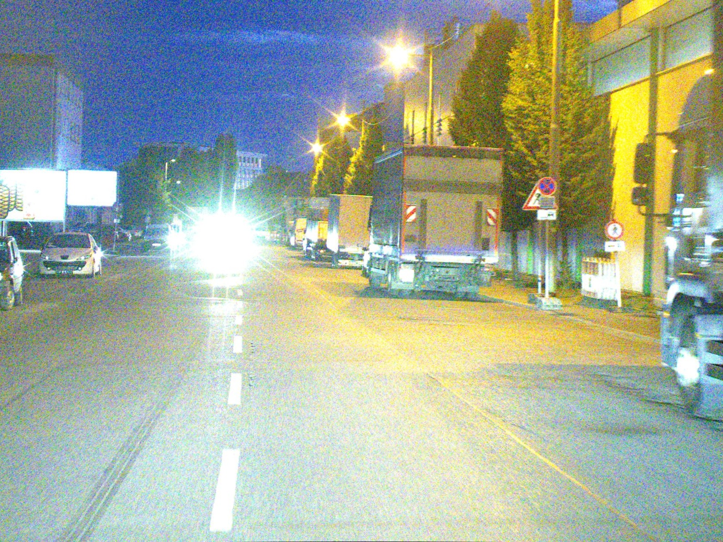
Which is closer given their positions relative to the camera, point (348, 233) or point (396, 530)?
point (396, 530)

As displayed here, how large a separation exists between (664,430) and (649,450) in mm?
1221

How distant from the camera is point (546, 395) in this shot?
49.5 feet

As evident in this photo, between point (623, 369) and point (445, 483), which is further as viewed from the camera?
point (623, 369)

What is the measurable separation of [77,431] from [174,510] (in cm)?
346

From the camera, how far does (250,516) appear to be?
8.52 metres

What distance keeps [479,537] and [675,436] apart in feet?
14.7

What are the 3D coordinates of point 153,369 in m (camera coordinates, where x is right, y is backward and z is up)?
(-2.28, -17.03, -1.08)

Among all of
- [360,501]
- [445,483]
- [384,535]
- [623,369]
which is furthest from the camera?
[623,369]

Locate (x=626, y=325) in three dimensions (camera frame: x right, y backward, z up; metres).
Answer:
(4.69, -27.45, -0.95)

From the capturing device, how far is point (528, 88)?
44426 millimetres

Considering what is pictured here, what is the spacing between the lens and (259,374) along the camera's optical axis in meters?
16.7

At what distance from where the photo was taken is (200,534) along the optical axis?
8.02 meters

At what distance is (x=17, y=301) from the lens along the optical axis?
29.4 m

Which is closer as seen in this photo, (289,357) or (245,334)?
(289,357)

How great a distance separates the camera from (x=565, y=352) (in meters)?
20.3

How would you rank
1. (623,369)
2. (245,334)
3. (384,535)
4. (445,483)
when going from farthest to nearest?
(245,334), (623,369), (445,483), (384,535)

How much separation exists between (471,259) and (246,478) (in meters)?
29.6

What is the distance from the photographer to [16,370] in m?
16.9

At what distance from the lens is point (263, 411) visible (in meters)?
13.4

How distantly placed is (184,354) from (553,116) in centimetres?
2655

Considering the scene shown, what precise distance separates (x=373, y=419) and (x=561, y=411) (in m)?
1.85

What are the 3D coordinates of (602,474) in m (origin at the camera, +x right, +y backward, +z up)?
(1.59, -10.28, -1.34)
